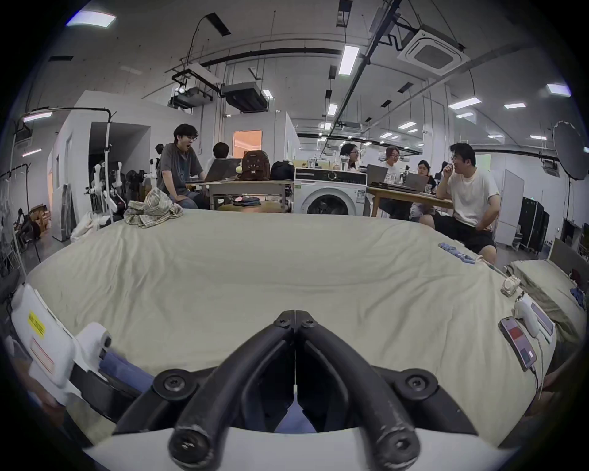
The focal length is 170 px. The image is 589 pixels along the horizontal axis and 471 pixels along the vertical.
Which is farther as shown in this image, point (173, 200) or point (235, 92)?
point (235, 92)

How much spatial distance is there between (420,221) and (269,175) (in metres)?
1.383

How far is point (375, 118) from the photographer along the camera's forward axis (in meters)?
6.195

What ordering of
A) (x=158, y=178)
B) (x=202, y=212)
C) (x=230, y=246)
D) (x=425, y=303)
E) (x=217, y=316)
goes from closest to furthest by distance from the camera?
1. (x=217, y=316)
2. (x=425, y=303)
3. (x=230, y=246)
4. (x=202, y=212)
5. (x=158, y=178)

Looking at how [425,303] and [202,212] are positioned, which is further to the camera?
[202,212]

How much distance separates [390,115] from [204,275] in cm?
882.3

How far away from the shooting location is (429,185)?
5.058ft

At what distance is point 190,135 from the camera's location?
1.323m

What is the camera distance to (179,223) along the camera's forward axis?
0.717 metres

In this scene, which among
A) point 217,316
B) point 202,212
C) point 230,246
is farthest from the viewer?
point 202,212

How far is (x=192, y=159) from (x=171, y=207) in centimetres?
109.1

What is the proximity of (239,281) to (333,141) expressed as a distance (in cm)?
782.4

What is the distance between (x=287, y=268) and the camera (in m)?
0.411

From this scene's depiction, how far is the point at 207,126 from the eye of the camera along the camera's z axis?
4.695 meters

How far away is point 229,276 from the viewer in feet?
1.200

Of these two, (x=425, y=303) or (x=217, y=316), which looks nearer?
(x=217, y=316)

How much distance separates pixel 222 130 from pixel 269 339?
6.870m

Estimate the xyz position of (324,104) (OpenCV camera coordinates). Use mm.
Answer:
(1234, -5375, 5792)

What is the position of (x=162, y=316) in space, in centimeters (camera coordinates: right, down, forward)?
(-23.1, 14.2, 22.6)

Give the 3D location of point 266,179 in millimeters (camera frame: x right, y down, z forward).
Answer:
(-223, -451, 1353)

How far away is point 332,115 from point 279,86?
2512 mm

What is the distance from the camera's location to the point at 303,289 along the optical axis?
341 mm

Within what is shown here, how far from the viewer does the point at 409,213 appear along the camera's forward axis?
6.222 feet
